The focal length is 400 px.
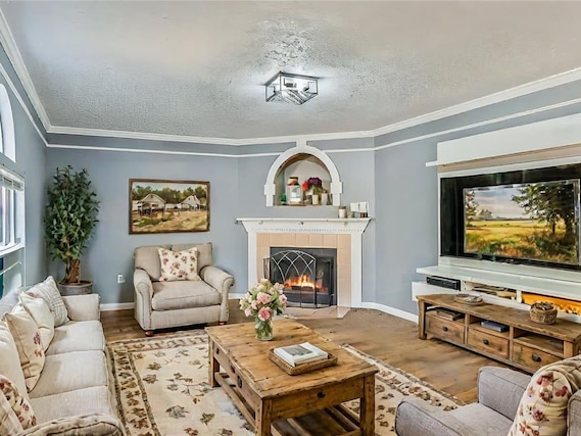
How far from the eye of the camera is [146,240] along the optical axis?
5494 millimetres

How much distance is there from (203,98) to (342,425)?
117 inches

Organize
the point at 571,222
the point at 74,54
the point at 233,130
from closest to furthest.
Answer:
the point at 74,54, the point at 571,222, the point at 233,130

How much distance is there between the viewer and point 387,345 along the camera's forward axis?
3.91m

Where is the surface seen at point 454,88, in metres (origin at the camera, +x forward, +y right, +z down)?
(3.60, 1.46, -1.15)

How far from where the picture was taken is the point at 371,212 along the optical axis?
537cm

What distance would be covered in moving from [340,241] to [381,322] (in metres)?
1.24

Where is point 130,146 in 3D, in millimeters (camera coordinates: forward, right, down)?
(5383, -2181, -972)

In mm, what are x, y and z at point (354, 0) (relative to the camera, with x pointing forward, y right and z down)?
(2109, 336, -1139)

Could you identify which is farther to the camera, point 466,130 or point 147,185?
point 147,185

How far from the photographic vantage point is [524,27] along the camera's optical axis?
246 centimetres

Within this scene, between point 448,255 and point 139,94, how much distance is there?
11.5 feet

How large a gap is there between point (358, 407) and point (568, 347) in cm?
158

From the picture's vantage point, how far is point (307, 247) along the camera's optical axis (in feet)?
18.5

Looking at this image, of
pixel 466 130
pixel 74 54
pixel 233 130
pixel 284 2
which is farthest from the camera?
pixel 233 130

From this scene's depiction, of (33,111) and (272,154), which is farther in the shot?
(272,154)

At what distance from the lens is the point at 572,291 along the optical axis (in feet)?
10.3

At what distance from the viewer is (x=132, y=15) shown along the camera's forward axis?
2217 millimetres

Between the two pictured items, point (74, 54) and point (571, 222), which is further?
point (571, 222)

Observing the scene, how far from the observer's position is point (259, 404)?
2.05 meters

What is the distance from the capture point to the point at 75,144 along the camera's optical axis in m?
5.09

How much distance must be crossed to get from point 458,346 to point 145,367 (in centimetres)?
285

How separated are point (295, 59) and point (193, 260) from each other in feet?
9.75
